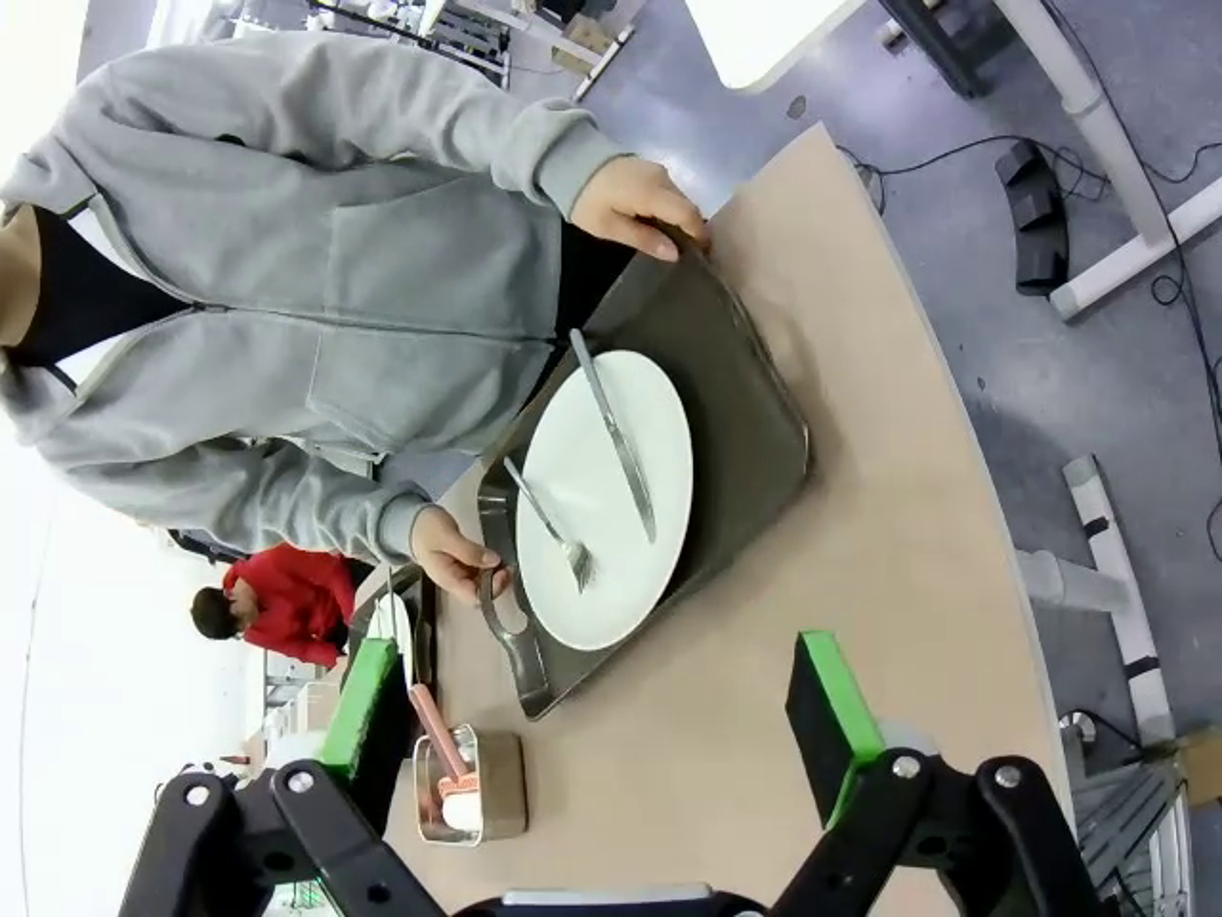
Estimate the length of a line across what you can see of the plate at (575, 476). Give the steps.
True size ≈ 25.4 cm
Edge pixels: (581, 648), (628, 352)
Size in the image = √((628 − 581)² + (648 − 352)²) = 300 px
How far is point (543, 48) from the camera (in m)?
3.185
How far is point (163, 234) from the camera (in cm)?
50.3
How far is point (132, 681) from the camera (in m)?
3.638
